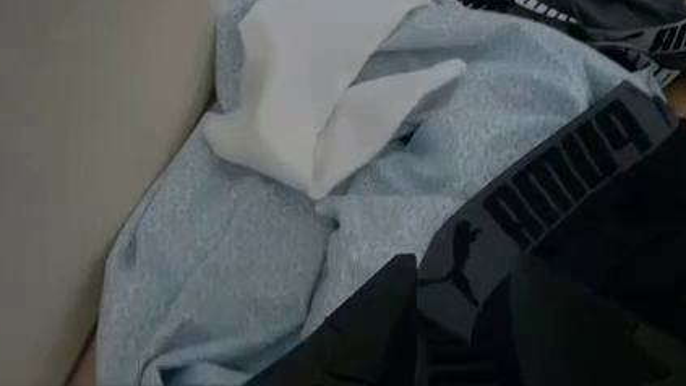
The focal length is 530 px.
How much further along its pointing direction must the tool tip go to reach the level of the light blue garment at pixel (255, 232)?
1) 141mm
2) 96mm
-> 1)
Is the gripper more to the left than the light blue garment at pixel (255, 232) is?
1) Yes
2) No
-> 2)
